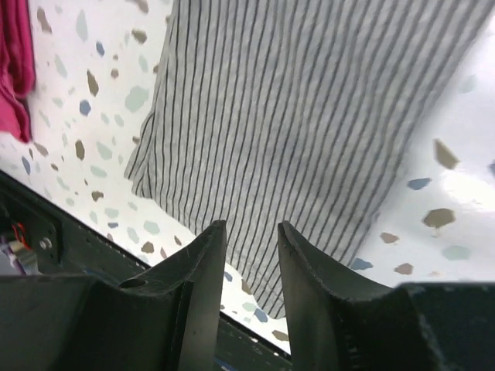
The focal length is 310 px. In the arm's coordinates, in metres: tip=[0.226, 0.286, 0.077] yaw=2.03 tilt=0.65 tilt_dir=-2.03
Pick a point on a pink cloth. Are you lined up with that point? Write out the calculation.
Pink cloth: at (16, 42)
Where the gripper would land if it went straight down: (291, 185)
Gap right in the picture ~ -0.245 m
Gap up in the picture ~ 0.095 m
Picture right, in the arm's axes = (cos(yaw), sin(yaw)) = (cos(2.03), sin(2.03)) = (-0.443, 0.896)
Picture up, in the arm's axes = (-sin(yaw), cos(yaw)) = (-0.896, -0.443)
Move = gap right * picture right + gap up * picture up = -0.245 * (-0.443, 0.896) + 0.095 * (-0.896, -0.443) = (0.023, -0.262) m
Target = tip + move = (0.226, 0.286) + (0.023, -0.262) = (0.249, 0.024) m
Distance to move = sqrt(0.023**2 + (-0.262)**2) = 0.263 m
Lined up (within 0.02 m)? 0.263 >= 0.02, so no
